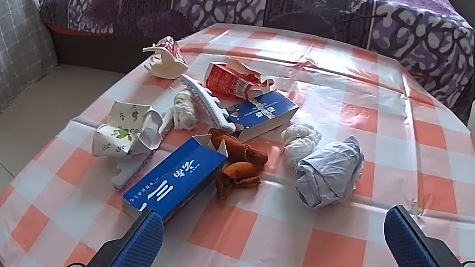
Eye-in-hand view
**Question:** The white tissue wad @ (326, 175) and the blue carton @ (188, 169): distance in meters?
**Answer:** I get 0.139 meters.

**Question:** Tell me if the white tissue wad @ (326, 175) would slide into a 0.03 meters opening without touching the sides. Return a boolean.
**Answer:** False

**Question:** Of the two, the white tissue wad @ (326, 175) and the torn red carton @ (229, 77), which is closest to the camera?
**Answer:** The white tissue wad sits closer.

